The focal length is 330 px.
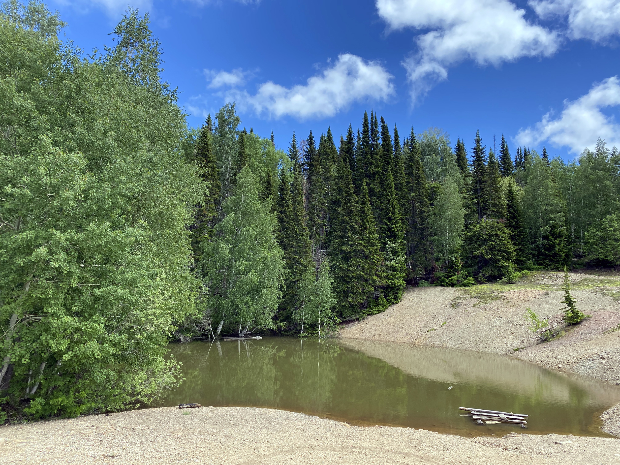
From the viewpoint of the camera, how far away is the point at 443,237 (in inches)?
1586

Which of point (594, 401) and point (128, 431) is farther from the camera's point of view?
point (594, 401)

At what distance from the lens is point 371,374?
1894 cm

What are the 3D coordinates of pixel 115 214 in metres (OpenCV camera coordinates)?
(-5.86, -0.54, 9.83)

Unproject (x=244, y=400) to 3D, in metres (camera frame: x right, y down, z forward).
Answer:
(-2.86, 7.40, 14.36)

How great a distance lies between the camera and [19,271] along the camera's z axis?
8352 millimetres

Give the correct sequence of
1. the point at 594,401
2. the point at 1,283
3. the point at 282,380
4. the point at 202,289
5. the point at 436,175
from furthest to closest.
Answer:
1. the point at 436,175
2. the point at 202,289
3. the point at 282,380
4. the point at 594,401
5. the point at 1,283

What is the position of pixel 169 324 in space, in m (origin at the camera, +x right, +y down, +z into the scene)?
(-5.18, 3.39, 11.99)

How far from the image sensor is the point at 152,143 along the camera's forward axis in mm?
16109

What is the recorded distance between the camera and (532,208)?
4081 cm

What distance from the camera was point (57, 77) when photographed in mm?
11250

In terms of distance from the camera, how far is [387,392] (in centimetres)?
1530

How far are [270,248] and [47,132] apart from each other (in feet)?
76.5

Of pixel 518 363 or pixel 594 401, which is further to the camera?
pixel 518 363

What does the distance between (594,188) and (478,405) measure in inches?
1516

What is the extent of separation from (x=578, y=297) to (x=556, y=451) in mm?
22536

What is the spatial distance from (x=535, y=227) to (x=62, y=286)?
151 ft

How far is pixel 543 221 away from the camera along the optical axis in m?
39.0

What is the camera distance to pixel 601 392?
1427 cm

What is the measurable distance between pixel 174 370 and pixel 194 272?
939 cm

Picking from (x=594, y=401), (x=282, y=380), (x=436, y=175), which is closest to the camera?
(x=594, y=401)

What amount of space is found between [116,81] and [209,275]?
17.2 m

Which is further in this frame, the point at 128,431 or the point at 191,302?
the point at 191,302
